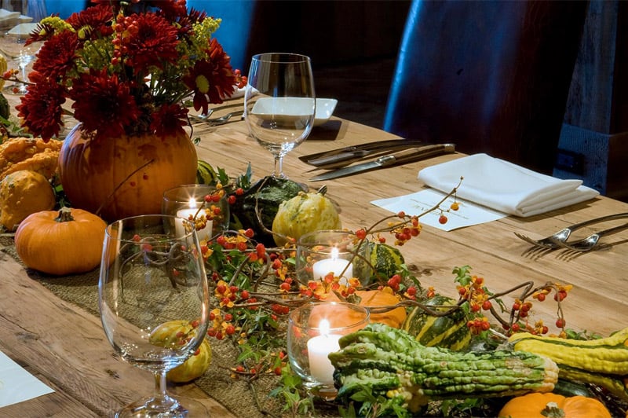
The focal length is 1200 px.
Prompt: Find the depth of the green and yellow gourd located at (431, 369).
Response: 0.96 m

Prompt: From where this photo was taken, how far away is the orange pumpkin located at (125, 171)?
Response: 1.37 m

Prompt: From where this photo was taken, how far away is the dinner knife located at (389, 161)?
Response: 1.60 m

Prompt: Quick sanity check: the white place card located at (432, 218) more than 3.3 m out from the camera? Answer yes or no.
Response: No

Prompt: Between the folded linen napkin located at (505, 185) and the wine glass located at (280, 103), what's the distance?
Response: 0.30 m

Prompt: distance the dinner knife located at (389, 161) and the green and yellow gourd located at (431, 369)
Response: 0.67 m

